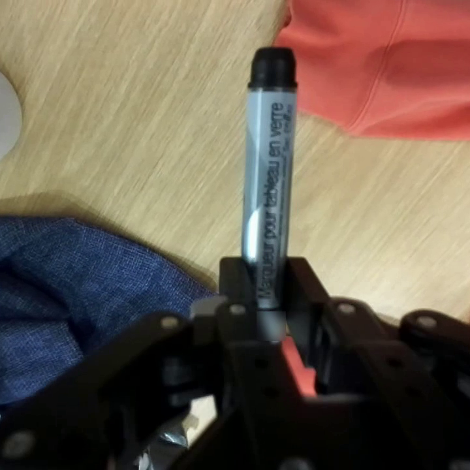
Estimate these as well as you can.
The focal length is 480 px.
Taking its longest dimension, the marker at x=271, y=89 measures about 3.3 in.
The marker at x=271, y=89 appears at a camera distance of 5.8 in.
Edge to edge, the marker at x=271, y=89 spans 0.6 in.
